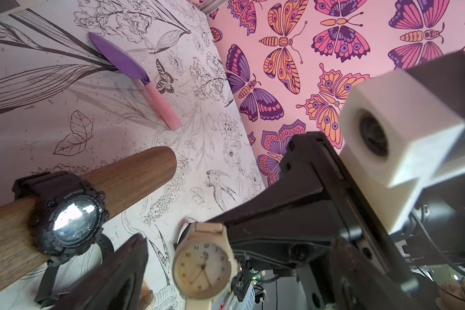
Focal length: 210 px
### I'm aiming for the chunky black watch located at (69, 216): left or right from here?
left

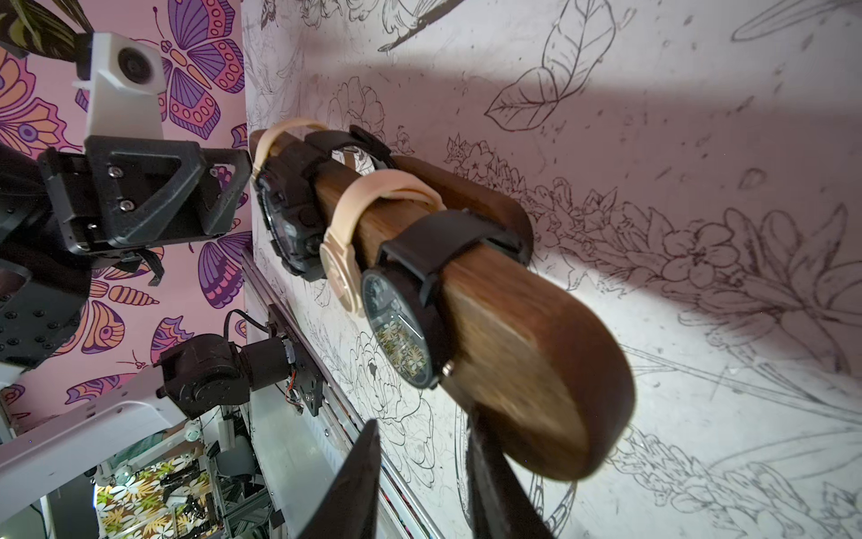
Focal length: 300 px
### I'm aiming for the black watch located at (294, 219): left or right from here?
left

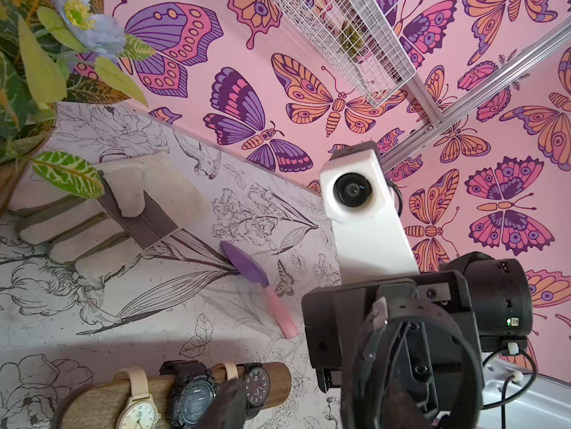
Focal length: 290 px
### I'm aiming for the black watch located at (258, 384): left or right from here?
left

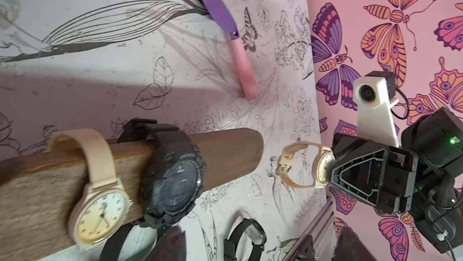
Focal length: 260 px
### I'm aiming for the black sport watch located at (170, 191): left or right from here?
left

